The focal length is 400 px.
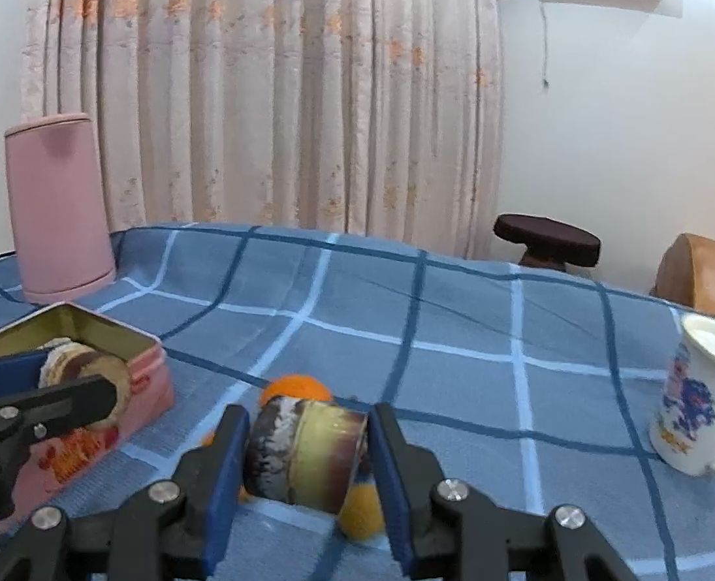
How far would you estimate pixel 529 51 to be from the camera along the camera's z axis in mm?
2059

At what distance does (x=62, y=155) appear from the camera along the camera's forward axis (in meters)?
0.347

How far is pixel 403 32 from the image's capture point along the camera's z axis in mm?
1540

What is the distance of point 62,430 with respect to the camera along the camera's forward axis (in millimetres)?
102

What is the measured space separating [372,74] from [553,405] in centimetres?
157.5

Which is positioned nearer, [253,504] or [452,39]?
[253,504]

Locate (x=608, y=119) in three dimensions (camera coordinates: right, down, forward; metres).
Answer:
(1.548, -1.039, 1.905)

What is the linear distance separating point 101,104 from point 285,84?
63.8 centimetres

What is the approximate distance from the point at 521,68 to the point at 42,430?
9.159 ft

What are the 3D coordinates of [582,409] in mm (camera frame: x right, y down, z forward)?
(187, 92, 279)

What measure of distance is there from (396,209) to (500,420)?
165.5cm

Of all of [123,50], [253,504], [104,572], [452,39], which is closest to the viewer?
[104,572]

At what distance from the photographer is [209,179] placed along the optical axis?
3.857 ft

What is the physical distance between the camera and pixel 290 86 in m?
1.267

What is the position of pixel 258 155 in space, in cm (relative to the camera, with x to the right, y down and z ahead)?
(-32.2, -46.2, 126.9)

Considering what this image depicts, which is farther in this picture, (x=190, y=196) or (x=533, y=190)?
(x=533, y=190)

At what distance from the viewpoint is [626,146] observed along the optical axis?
74.20 inches

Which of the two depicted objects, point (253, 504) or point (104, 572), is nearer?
point (104, 572)

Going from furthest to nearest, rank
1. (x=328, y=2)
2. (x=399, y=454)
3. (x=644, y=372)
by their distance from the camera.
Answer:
1. (x=328, y=2)
2. (x=644, y=372)
3. (x=399, y=454)

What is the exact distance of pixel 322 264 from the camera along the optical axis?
43.5cm

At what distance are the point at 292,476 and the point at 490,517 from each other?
0.055m

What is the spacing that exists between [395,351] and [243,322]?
5.84 inches

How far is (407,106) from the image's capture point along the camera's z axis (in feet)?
5.554
